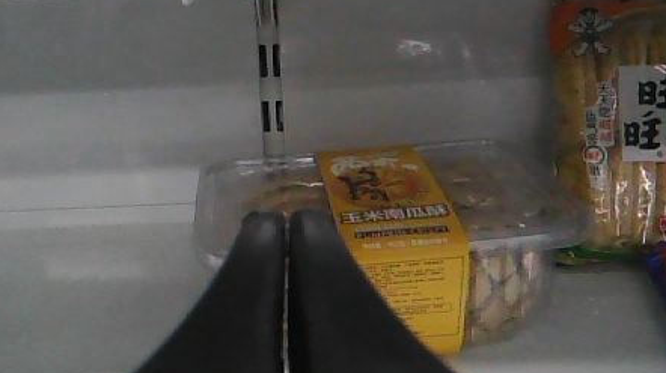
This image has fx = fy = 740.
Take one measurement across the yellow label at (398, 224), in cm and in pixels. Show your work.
Actual size ≈ 15.0 cm
Opposite edges: (361, 151), (461, 348)
Size in the image = sqrt((461 - 361)^2 + (348 - 151)^2) = 221 px
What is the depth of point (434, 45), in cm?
61.2
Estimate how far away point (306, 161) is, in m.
0.551
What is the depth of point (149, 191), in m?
0.663
